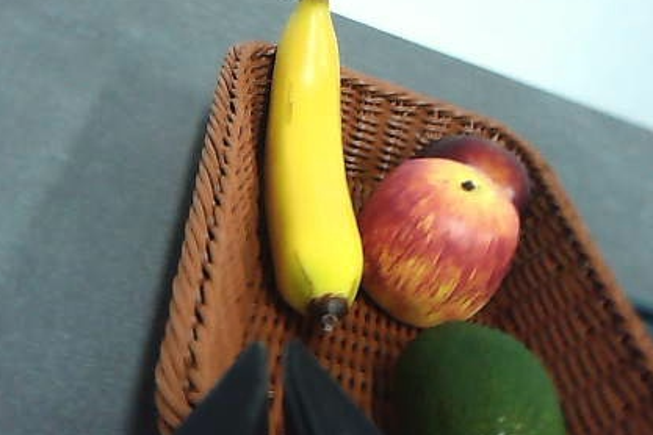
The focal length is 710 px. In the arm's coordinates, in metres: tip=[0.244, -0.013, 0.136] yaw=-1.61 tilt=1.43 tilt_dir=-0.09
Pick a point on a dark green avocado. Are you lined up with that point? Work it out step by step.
Dark green avocado: at (484, 423)
Spot straight below the gripper: below the image
Gap right in the image ≈ 0.090 m
Gap up in the image ≈ 0.068 m
Image right, in the arm's axes = (cos(yaw), sin(yaw)) = (cos(-1.61), sin(-1.61)) = (-0.039, -0.999)
Image up, in the arm's axes = (-sin(yaw), cos(yaw)) = (0.999, -0.039)
Move = gap right × image right + gap up × image up = 0.090 × (-0.039, -0.999) + 0.068 × (0.999, -0.039) = (0.064, -0.093) m
Target = tip + move = (0.244, -0.013) + (0.064, -0.093) = (0.308, -0.106) m
Length of the move = √(0.064² + (-0.093)²) = 0.113 m
Lined up (within 0.02 m)? 0.113 ≥ 0.02, so no
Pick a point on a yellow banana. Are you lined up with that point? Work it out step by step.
Yellow banana: at (309, 143)
Spot straight below the gripper: below the image
Gap right in the image ≈ 0.033 m
Gap up in the image ≈ 0.212 m
Image right, in the arm's axes = (cos(yaw), sin(yaw)) = (cos(-1.61), sin(-1.61)) = (-0.039, -0.999)
Image up, in the arm's axes = (-sin(yaw), cos(yaw)) = (0.999, -0.039)
Move = gap right × image right + gap up × image up = 0.033 × (-0.039, -0.999) + 0.212 × (0.999, -0.039) = (0.211, -0.041) m
Target = tip + move = (0.244, -0.013) + (0.211, -0.041) = (0.455, -0.054) m
Length of the move = √(0.211² + (-0.041)²) = 0.215 m
Lined up (within 0.02 m)? 0.215 ≥ 0.02, so no
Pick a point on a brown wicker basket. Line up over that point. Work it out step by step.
Brown wicker basket: at (220, 207)
Spot straight below the gripper: below the image
Gap right in the image ≈ -0.005 m
Gap up in the image ≈ 0.129 m
Image right, in the arm's axes = (cos(yaw), sin(yaw)) = (cos(-1.61), sin(-1.61)) = (-0.039, -0.999)
Image up, in the arm's axes = (-sin(yaw), cos(yaw)) = (0.999, -0.039)
Move = gap right × image right + gap up × image up = -0.005 × (-0.039, -0.999) + 0.129 × (0.999, -0.039) = (0.129, 0.000) m
Target = tip + move = (0.244, -0.013) + (0.129, 0.000) = (0.373, -0.013) m
Length of the move = √(0.129² + 0.000²) = 0.129 m
Already lined up (within 0.02 m)? 0.129 ≥ 0.02, so no
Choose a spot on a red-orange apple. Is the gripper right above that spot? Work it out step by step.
Red-orange apple: at (442, 243)
Spot straight below the gripper: below the image
Gap right in the image ≈ 0.090 m
Gap up in the image ≈ 0.156 m
Image right, in the arm's axes = (cos(yaw), sin(yaw)) = (cos(-1.61), sin(-1.61)) = (-0.039, -0.999)
Image up, in the arm's axes = (-sin(yaw), cos(yaw)) = (0.999, -0.039)
Move = gap right × image right + gap up × image up = 0.090 × (-0.039, -0.999) + 0.156 × (0.999, -0.039) = (0.152, -0.096) m
Target = tip + move = (0.244, -0.013) + (0.152, -0.096) = (0.396, -0.109) m
Length of the move = √(0.152² + (-0.096)²) = 0.180 m
Lined up (within 0.02 m)? 0.180 ≥ 0.02, so no
